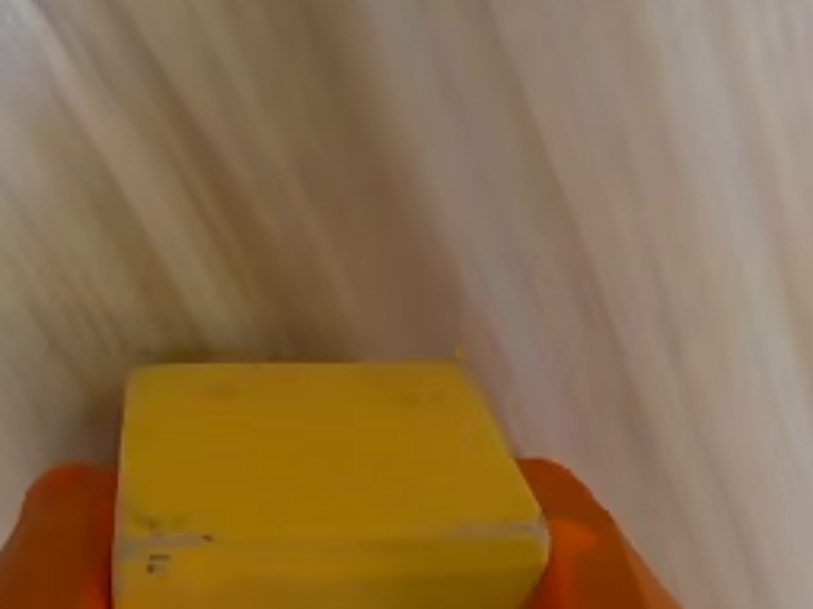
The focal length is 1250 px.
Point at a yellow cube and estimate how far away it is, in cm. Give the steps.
Location: (333, 537)
Opposite edges: (116, 589), (530, 589)
Apparent size = 530 - 116 = 414 px
Physical size ≈ 3.9 cm
Distance = focal length × physical size / apparent size = 1250 × 3.9 / 414 = 11.8 cm
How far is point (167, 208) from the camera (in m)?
0.143
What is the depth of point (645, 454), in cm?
16.8
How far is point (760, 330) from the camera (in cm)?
16.2
